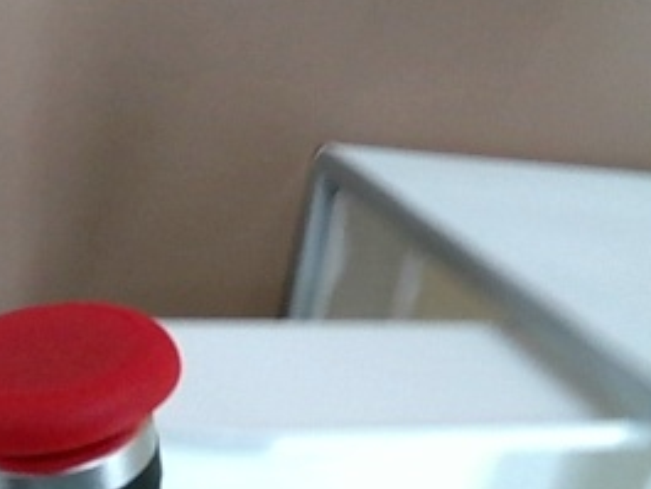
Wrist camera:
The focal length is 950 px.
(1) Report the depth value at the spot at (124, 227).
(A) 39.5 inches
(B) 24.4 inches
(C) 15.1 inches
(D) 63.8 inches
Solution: (C) 15.1 inches
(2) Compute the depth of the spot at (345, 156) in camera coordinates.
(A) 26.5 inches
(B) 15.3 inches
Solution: (B) 15.3 inches
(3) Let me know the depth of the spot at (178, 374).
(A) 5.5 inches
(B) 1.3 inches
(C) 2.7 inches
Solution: (A) 5.5 inches
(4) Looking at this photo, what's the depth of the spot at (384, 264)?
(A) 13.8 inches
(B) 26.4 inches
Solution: (A) 13.8 inches
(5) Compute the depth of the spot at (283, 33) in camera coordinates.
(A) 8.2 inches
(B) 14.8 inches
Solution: (B) 14.8 inches
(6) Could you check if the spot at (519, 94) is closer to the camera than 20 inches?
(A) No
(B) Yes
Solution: (B) Yes
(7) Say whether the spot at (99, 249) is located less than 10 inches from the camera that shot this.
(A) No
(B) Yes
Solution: (A) No
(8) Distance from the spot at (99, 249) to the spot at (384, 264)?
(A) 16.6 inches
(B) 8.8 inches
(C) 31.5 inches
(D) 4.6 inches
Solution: (D) 4.6 inches
